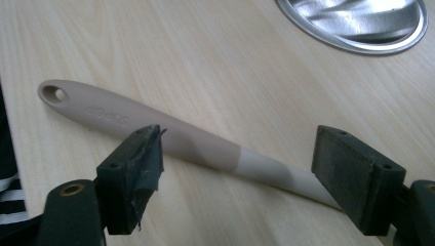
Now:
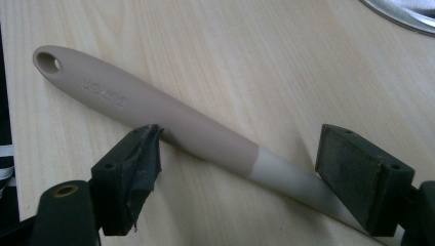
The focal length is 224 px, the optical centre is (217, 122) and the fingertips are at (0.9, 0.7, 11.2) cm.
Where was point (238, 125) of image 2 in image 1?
[221, 133]
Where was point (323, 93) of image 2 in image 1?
[285, 102]
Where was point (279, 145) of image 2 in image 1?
[256, 145]
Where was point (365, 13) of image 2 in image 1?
[308, 40]
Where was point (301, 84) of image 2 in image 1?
[267, 96]
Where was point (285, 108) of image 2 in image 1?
[257, 116]
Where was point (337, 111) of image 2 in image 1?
[297, 114]
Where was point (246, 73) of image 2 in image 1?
[222, 91]
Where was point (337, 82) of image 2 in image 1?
[294, 92]
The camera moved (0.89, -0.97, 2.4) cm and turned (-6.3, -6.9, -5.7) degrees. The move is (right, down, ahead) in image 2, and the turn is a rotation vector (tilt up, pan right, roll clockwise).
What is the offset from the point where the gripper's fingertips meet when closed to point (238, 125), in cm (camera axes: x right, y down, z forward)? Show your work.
In image 1: (221, 133)
Lens distortion: small
Corrected for the turn = (221, 133) rotated by (6.3, 6.9, 5.7) degrees = (248, 110)
Disparity in y = 110 - 125 = -15 px
Pixels from centre = 110 - 122 = -12 px
Depth = (focal length * move down - pixels from centre * move ahead) / disparity = (224 * (-0.97) - (-12) * 2.4) / (-15) = (-217.28 - (-28.8)) / (-15) = -188.48 / (-15) = 12.6 cm
Right of the camera = (x - centre x) * depth / focal length = (238 - 217) * 12.6 / 224 = 1.2 cm
Down from the camera = (y - centre y) * depth / focal length = (125 - 122) * 12.6 / 224 = 0.2 cm
From the fingertips = (right, down, depth) - fingertips = (1.2, 0.2, 12.6) - (0.9, 0.7, 11.2) = (0.3, -0.5, 1.4) cm
Between the fingers? maybe
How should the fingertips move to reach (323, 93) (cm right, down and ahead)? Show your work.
In image 1: (285, 102)
Lens distortion: small
Corrected for the turn = (285, 102) rotated by (6.3, 6.9, 5.7) degrees = (320, 84)
Disparity in y = 84 - 93 = -9 px, too small to triangulate
Depth by eye ~ 12.7 cm
Right of the camera = (x - centre x) * depth / focal length = (323 - 217) * 12.7 / 224 = 6.0 cm
Down from the camera = (y - centre y) * depth / focal length = (93 - 122) * 12.7 / 224 = -1.6 cm
From the fingertips = (right, down, depth) - fingertips = (6.0, -1.6, 12.7) - (0.9, 0.7, 11.2) = (5.1, -2.3, 1.5) cm
Between the fingers? no
